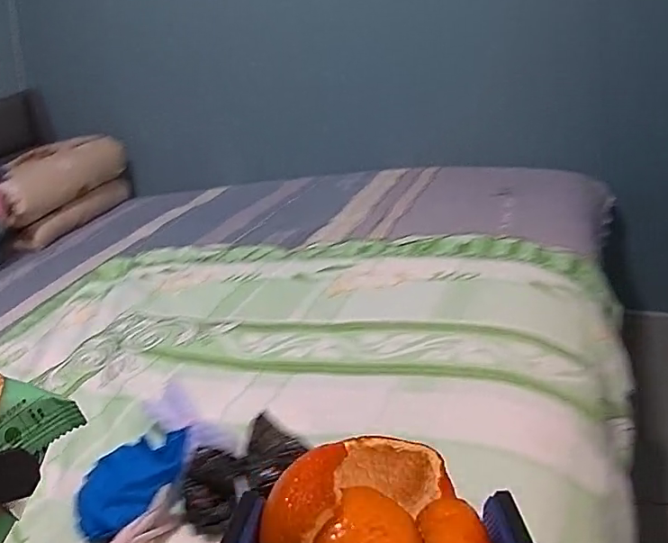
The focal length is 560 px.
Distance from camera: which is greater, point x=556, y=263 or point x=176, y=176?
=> point x=176, y=176
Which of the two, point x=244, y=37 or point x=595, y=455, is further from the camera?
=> point x=244, y=37
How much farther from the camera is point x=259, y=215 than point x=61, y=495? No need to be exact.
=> 1.0 m
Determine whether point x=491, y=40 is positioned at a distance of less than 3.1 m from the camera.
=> yes
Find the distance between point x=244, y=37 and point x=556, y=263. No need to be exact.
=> 1.4 m
